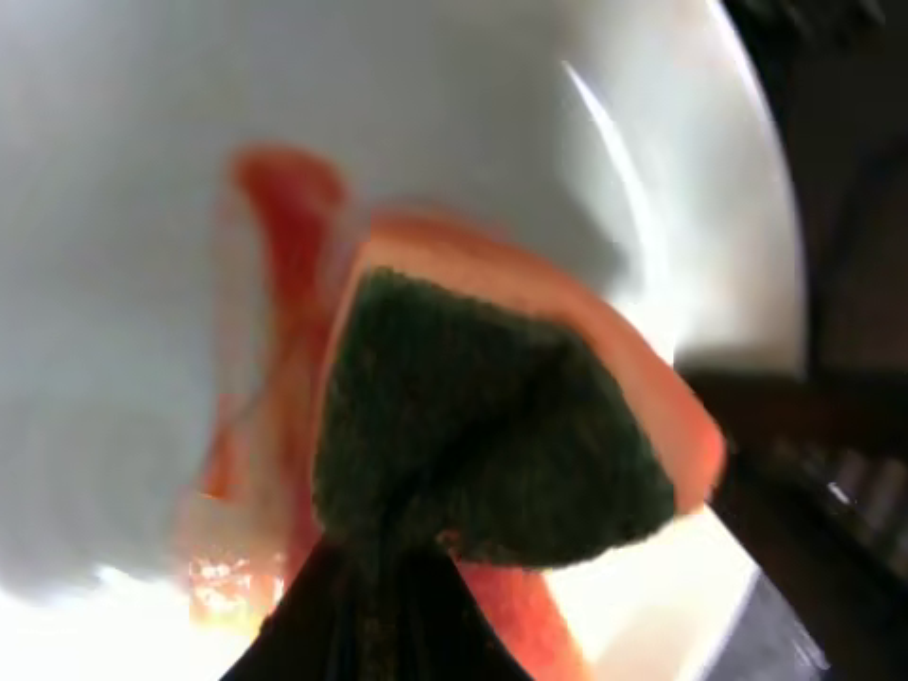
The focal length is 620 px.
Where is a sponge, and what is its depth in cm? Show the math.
Pixel: (487, 462)
Edge pixels: (320, 424), (628, 410)
Span in the image = √((628 − 320)² + (424 − 410)²) = 308 px
Real span ≈ 4.4 cm
Depth = focal length × real span ÷ span in the image = 620 × 4.4 ÷ 308 = 8.9 cm
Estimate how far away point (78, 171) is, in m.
0.081
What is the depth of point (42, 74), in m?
0.077
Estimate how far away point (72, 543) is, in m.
0.092
